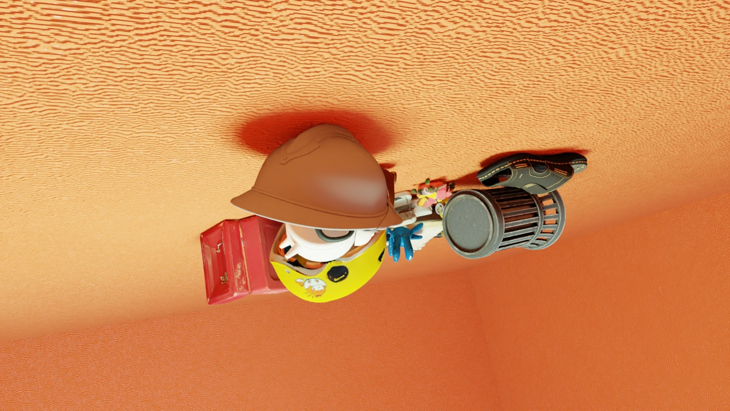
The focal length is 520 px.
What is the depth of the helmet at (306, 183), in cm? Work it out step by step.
Edges: (230, 201), (392, 200)
True size across the view ≈ 21.0 cm
Apparent size = sqrt((392 - 230)^2 + (201 - 200)^2) = 162 px
Depth = focal length * true size / apparent size = 520 * 21.0 / 162 = 67.4 cm
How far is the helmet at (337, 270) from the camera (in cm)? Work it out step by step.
Edges: (269, 261), (381, 264)
True size across the view ≈ 22.1 cm
Apparent size = sqrt((381 - 269)^2 + (264 - 261)^2) = 112 px
Depth = focal length * true size / apparent size = 520 * 22.1 / 112 = 102.6 cm
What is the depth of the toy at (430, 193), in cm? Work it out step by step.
Edges: (411, 191), (452, 191)
True size across the view ≈ 8.5 cm
Apparent size = 452 - 411 = 41 px
Depth = focal length * true size / apparent size = 520 * 8.5 / 41 = 107.8 cm
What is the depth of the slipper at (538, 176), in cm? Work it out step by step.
Edges: (478, 171), (583, 169)
True size across the view ≈ 20.6 cm
Apparent size = sqrt((583 - 478)^2 + (171 - 169)^2) = 105 px
Depth = focal length * true size / apparent size = 520 * 20.6 / 105 = 102.0 cm
